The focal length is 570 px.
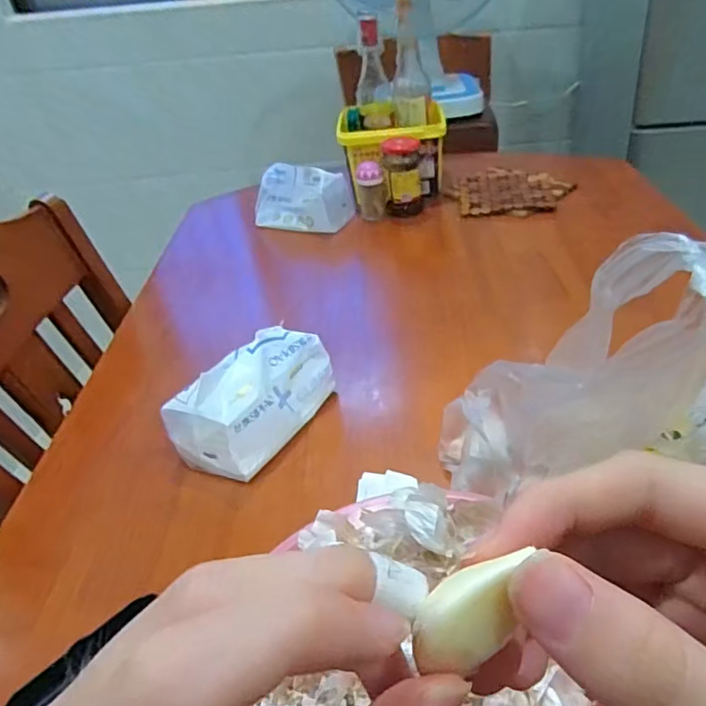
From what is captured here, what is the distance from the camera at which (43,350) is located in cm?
77.8

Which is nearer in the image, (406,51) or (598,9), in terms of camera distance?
(406,51)

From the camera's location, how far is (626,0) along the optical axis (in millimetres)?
1619

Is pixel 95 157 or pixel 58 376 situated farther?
pixel 95 157

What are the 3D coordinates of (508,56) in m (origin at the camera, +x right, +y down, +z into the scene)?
(0.474, -0.855, 1.778)

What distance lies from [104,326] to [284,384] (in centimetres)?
42.1

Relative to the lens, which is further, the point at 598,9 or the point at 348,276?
the point at 598,9

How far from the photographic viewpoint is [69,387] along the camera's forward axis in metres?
0.79

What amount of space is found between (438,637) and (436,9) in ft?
5.16

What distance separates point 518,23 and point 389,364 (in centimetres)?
146.2

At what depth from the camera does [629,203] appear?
951 millimetres

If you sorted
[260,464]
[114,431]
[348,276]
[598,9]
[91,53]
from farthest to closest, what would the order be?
[91,53] → [598,9] → [348,276] → [114,431] → [260,464]

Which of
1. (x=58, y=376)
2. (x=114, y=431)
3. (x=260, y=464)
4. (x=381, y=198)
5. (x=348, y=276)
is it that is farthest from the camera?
(x=381, y=198)

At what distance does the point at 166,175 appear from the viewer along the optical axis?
1.98 meters

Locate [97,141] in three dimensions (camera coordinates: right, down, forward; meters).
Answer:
(-0.752, -0.614, 1.968)

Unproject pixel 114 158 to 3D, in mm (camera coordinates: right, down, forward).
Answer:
(-711, -571, 1978)

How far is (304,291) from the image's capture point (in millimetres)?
844

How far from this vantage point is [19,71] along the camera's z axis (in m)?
1.91

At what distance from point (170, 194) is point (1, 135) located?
45.9 cm

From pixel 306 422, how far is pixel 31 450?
0.32m

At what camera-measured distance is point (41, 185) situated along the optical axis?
1.95 meters

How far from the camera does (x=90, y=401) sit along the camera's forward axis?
2.334 feet

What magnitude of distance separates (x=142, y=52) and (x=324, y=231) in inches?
47.26
